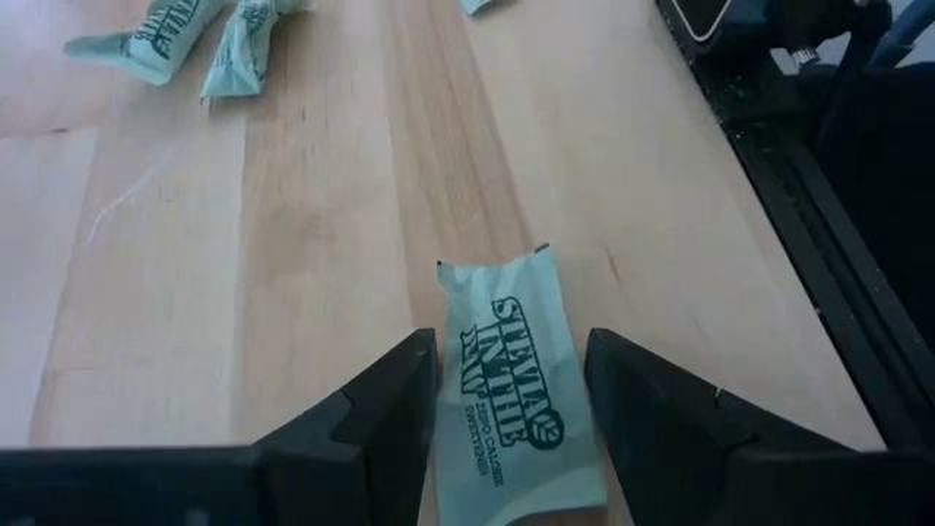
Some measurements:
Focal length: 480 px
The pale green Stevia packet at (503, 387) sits 1.4 centimeters from the gripper's fingertips.
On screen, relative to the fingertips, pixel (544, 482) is lower.
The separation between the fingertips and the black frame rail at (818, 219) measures 8.0 centimeters.
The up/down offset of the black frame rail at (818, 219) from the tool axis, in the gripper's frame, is 2.7 centimeters up.
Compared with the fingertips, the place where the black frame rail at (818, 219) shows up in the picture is higher.
